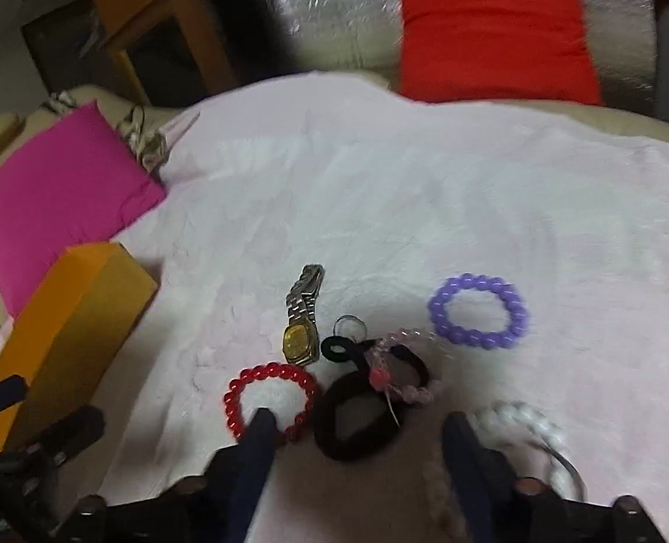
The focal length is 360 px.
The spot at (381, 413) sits 17 cm from the camera.
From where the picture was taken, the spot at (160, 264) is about 36 cm away.
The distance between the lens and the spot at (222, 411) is 20 cm.
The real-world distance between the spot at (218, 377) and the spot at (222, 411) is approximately 3 cm.
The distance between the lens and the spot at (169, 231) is 42 cm.
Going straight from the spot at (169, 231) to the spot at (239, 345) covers 26 cm.
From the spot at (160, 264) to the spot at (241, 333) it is 18 cm.
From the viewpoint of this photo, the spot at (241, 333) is 24 cm away.
